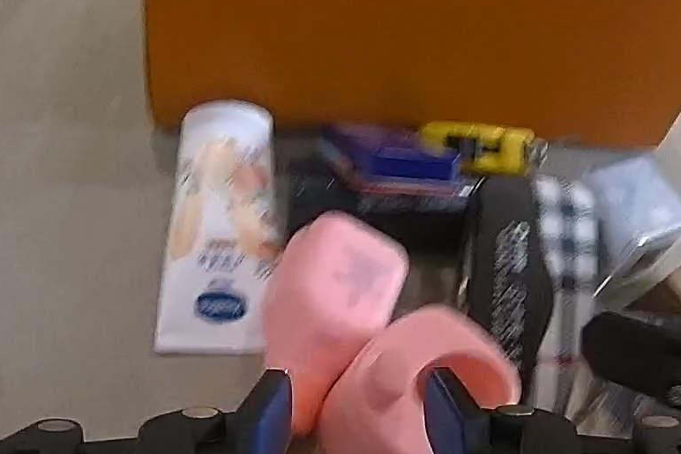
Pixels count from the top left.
in camera coordinates (x right, y down, z forward), what is the position of the pink cup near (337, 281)? use millimeters.
(-7, 15, 231)
What is the 3D position of the white squeeze tube relative to the camera, given as x, y, z in millimeters with axes x right, y down, z forward?
(-56, 0, 273)
